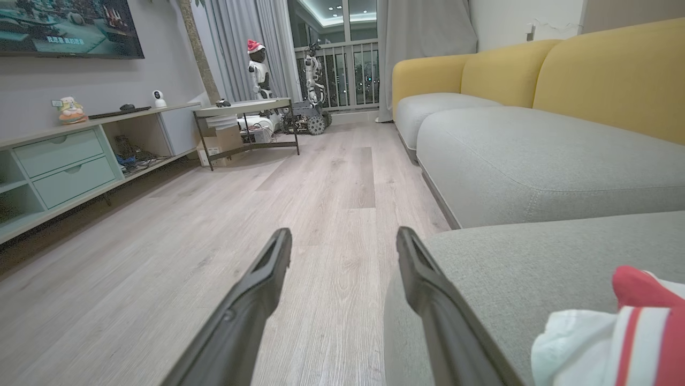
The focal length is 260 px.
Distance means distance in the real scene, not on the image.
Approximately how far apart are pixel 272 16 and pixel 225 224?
119.06 inches

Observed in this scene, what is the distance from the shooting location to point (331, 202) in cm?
138.5

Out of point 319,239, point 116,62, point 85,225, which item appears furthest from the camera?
point 116,62

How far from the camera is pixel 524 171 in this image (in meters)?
0.620

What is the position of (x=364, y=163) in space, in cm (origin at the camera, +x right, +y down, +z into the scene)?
(16.0, -21.0, 191.2)

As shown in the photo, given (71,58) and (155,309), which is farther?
(71,58)

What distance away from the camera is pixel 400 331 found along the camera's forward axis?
0.989 ft

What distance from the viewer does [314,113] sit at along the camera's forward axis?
314.8cm

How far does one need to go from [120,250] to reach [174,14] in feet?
7.918

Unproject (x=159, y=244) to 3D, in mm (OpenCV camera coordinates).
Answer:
(-799, 221, 1170)

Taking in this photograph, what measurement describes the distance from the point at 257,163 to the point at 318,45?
1772mm

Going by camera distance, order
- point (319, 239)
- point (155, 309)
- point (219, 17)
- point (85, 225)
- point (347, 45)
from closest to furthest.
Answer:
point (155, 309) < point (319, 239) < point (85, 225) < point (219, 17) < point (347, 45)

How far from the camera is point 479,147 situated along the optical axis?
836mm

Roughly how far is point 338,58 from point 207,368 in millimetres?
4017

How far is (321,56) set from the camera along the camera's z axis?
11.198ft

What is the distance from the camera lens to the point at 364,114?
143.88 inches

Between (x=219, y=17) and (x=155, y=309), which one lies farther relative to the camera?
(x=219, y=17)

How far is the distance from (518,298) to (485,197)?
48.1 centimetres

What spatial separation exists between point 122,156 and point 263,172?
0.957 meters

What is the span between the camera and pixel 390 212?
1.220 metres

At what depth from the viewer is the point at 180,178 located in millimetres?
2077

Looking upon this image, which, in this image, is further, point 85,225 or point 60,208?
point 85,225

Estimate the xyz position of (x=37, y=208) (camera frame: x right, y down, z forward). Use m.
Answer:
(-1.391, 0.068, 1.175)
